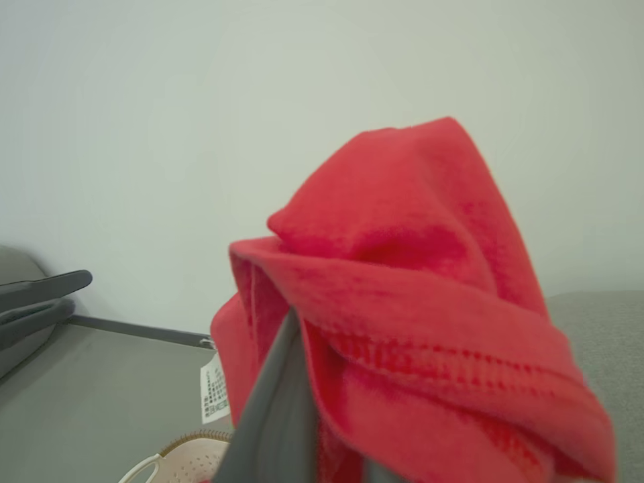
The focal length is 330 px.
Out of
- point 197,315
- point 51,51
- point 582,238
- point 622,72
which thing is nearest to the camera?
point 622,72

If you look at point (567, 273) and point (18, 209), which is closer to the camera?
point (567, 273)

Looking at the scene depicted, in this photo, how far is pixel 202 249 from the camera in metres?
0.738

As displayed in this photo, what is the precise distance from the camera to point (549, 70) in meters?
0.378

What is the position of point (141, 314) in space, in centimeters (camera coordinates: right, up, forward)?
(-51.6, -21.0, 95.5)

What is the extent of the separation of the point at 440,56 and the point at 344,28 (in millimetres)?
132

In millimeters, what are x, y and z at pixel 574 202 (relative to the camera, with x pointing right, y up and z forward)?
(340, 52, 435)

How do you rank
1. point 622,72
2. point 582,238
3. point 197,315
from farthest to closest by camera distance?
point 197,315 > point 582,238 > point 622,72

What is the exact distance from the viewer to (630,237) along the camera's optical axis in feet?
1.408

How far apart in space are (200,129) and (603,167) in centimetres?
61.0

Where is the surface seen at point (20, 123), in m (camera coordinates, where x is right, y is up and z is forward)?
(-0.699, 0.275, 0.750)

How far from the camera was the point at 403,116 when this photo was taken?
1.516ft

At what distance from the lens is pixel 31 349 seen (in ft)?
3.237

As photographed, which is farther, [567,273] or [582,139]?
[567,273]

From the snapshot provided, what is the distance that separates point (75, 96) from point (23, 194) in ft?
1.372

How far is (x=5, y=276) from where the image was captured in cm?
90.0

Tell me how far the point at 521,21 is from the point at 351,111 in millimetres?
227

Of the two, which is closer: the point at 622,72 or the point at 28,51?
the point at 622,72

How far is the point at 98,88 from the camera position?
24.76 inches

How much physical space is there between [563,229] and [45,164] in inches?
42.21

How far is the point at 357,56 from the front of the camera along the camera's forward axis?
44.6cm

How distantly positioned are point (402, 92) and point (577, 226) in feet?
0.997

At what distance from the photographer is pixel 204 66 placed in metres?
0.533
